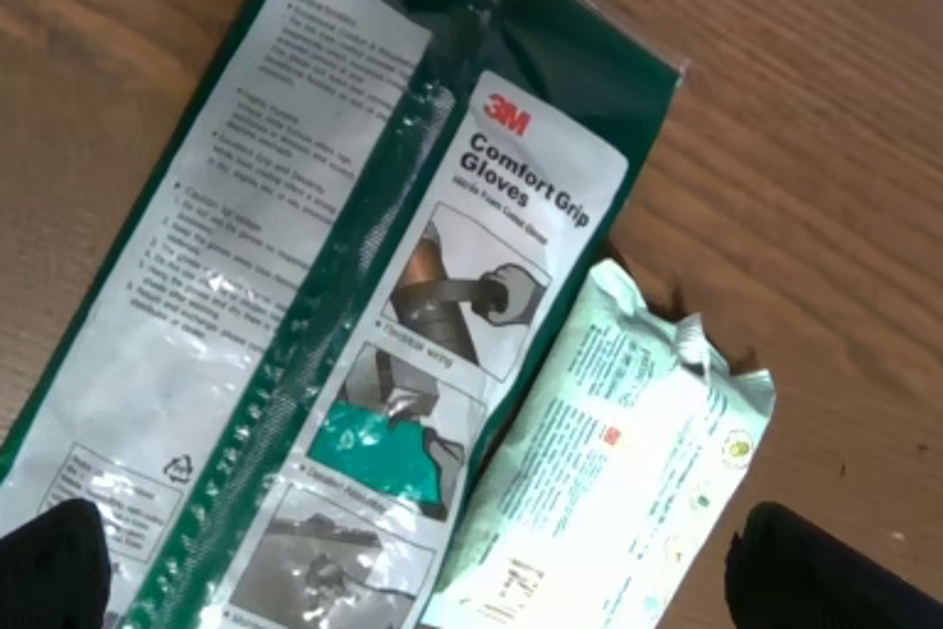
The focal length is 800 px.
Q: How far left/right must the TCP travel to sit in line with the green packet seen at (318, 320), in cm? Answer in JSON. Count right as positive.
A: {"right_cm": -2.8}
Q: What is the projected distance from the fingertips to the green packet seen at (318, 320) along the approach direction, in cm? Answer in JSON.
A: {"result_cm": 13.6}
